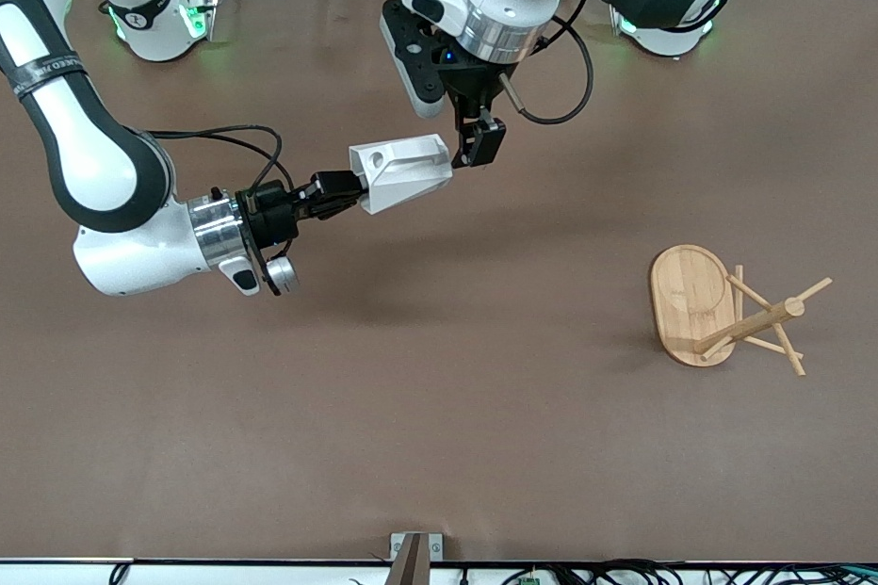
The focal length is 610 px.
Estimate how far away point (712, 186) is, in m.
1.176
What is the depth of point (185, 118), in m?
1.258
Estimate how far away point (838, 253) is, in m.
1.129
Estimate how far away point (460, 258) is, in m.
1.137
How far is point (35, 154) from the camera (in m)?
1.232
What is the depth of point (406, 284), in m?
1.116
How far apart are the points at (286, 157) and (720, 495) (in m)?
0.968
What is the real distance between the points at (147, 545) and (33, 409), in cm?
31.2
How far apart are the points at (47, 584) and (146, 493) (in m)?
0.194
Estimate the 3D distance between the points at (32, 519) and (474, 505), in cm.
71.3
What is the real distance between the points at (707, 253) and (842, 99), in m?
0.478
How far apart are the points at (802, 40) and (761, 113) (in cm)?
21.6
